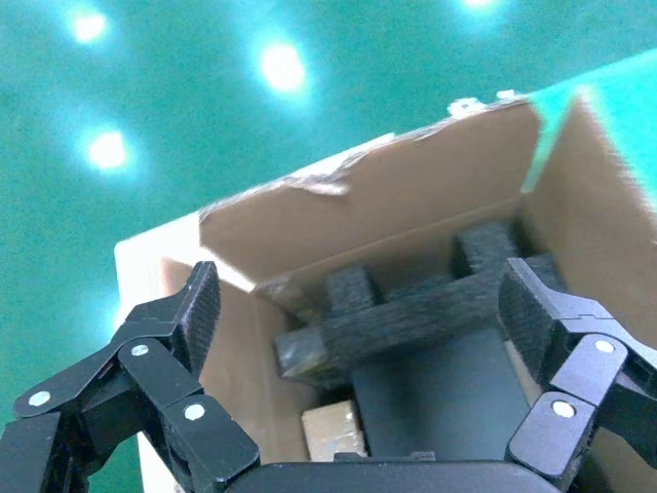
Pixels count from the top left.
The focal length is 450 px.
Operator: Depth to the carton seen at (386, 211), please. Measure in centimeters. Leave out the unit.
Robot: 33.5
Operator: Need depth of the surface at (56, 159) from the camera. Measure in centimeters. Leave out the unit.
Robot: 56.4
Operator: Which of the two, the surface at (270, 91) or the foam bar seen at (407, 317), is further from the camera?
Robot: surface at (270, 91)
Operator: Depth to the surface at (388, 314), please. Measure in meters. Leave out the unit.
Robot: 0.354
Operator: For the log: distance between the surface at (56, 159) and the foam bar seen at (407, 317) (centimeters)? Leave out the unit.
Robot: 48.8
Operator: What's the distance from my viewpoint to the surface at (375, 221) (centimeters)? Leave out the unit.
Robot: 34.2
